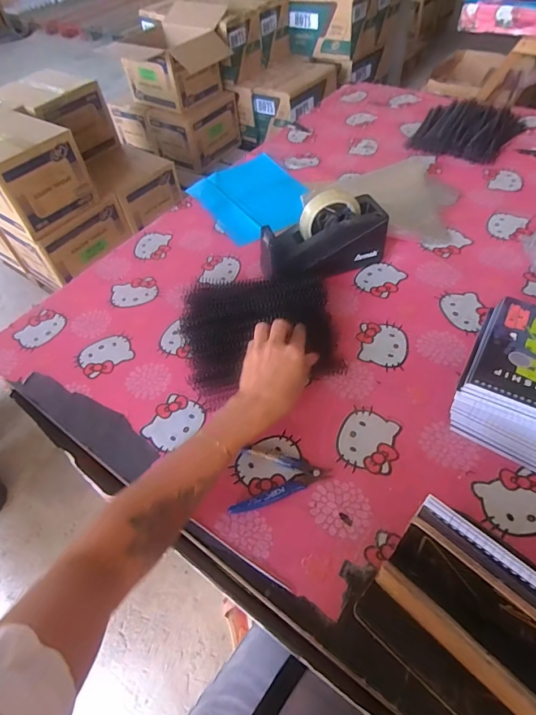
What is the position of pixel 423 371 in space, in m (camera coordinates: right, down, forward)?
(0.216, 0.019, 0.575)

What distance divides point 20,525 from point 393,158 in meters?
1.633

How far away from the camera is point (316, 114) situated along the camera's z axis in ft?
3.702

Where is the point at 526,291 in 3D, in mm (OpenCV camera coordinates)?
(406, -104, 651)

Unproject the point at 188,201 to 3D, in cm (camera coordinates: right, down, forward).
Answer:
(-17.3, -33.9, 90.2)

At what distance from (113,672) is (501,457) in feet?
4.021

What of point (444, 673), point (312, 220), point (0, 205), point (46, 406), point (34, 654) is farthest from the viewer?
point (0, 205)

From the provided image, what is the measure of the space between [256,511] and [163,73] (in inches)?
107.95

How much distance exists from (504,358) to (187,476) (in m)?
0.365

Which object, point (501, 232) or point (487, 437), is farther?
point (501, 232)

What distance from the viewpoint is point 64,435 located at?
0.559m

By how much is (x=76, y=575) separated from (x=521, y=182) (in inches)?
39.12

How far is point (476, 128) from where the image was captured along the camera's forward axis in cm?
93.2

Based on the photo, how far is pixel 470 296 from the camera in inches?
25.80

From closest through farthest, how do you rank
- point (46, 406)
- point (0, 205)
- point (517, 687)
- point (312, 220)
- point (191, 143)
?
point (517, 687) < point (46, 406) < point (312, 220) < point (0, 205) < point (191, 143)

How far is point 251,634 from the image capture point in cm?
58.1

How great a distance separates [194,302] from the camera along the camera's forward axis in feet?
2.067

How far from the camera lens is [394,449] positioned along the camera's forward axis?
1.660ft

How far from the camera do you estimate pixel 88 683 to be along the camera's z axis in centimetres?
115.8

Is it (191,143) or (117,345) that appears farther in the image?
(191,143)

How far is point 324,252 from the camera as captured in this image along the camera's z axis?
2.184ft

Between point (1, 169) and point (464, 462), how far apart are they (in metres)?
1.848

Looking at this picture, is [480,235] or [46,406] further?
[480,235]
